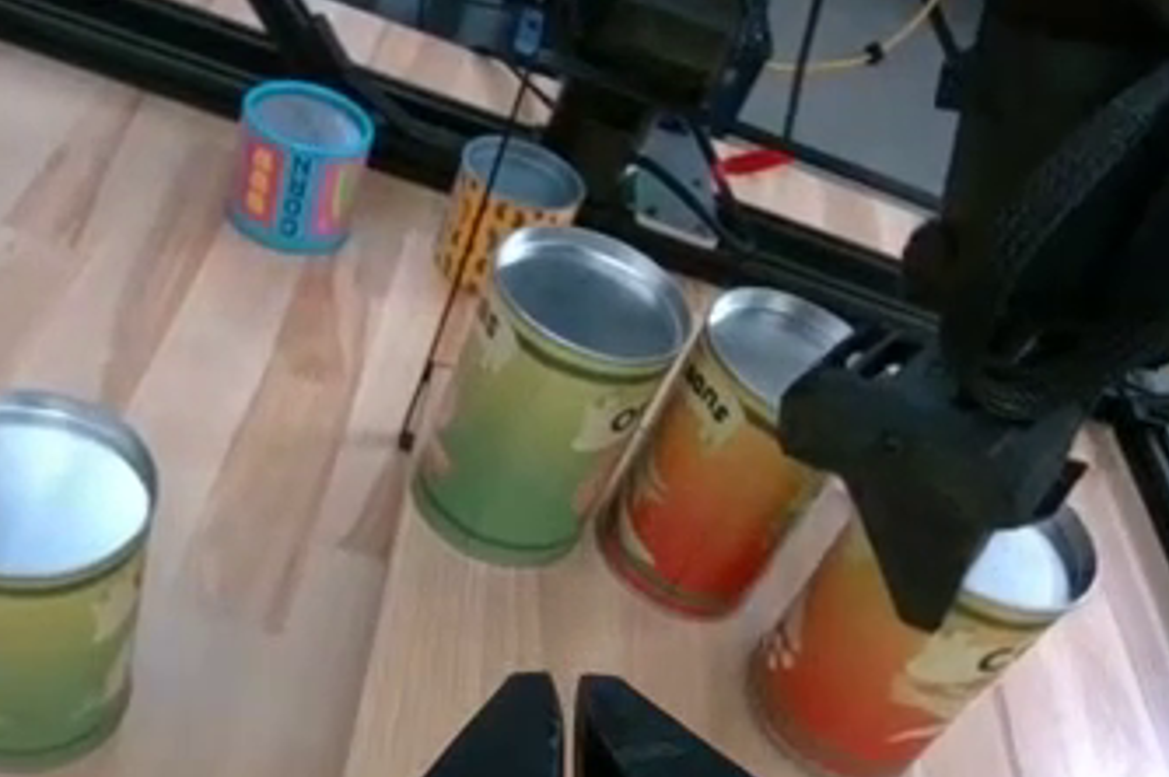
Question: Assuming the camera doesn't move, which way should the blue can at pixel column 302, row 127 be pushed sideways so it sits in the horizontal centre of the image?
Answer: right

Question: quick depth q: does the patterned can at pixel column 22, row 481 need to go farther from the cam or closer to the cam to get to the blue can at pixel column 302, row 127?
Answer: farther

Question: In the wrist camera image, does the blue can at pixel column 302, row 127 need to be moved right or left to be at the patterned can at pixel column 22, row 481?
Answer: left

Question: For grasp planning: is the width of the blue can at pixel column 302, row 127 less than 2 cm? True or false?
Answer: false

